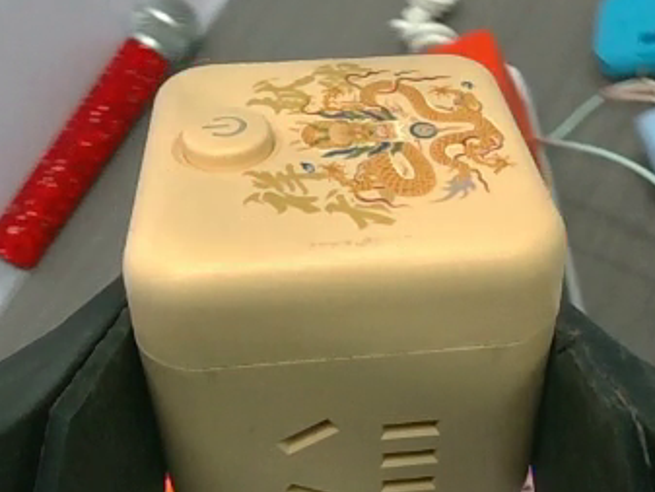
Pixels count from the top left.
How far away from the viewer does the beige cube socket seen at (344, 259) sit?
I'd say 0.100 m.
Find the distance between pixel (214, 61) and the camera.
Maybe 0.635 m.
